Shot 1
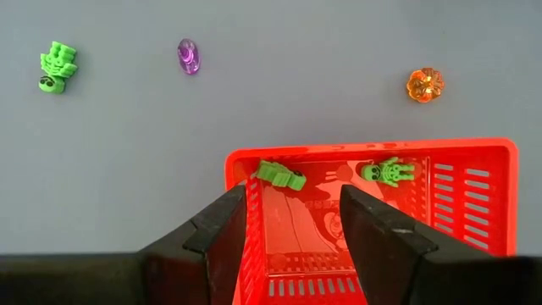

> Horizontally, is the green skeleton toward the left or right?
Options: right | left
right
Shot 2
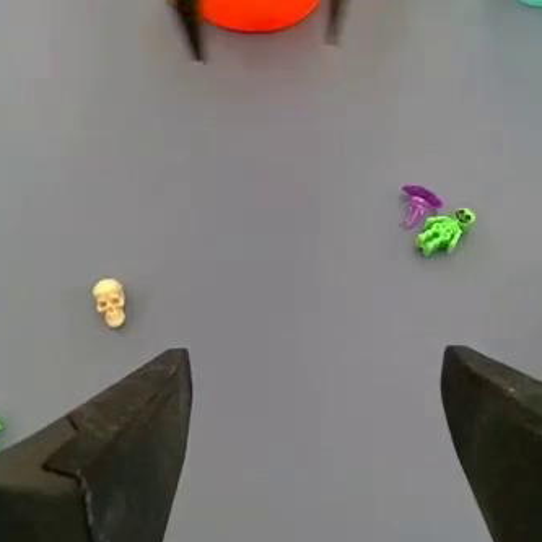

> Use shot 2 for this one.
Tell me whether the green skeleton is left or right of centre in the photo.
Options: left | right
right
